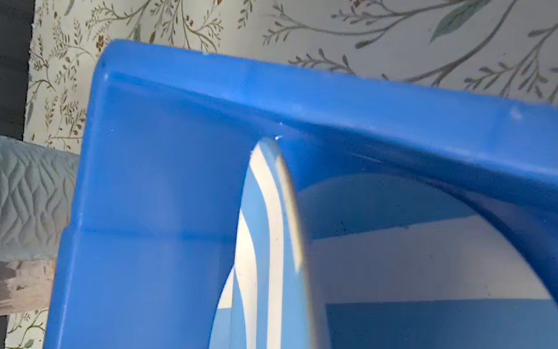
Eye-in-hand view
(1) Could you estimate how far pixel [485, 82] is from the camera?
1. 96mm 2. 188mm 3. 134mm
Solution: 2. 188mm
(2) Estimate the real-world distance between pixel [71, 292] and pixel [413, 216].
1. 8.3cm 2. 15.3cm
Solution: 2. 15.3cm
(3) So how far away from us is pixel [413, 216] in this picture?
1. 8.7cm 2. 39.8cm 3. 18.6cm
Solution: 3. 18.6cm
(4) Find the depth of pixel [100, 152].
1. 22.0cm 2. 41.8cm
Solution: 1. 22.0cm
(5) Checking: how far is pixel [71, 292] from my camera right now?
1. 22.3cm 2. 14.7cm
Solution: 1. 22.3cm
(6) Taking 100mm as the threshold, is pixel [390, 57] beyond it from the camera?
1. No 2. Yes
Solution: 2. Yes
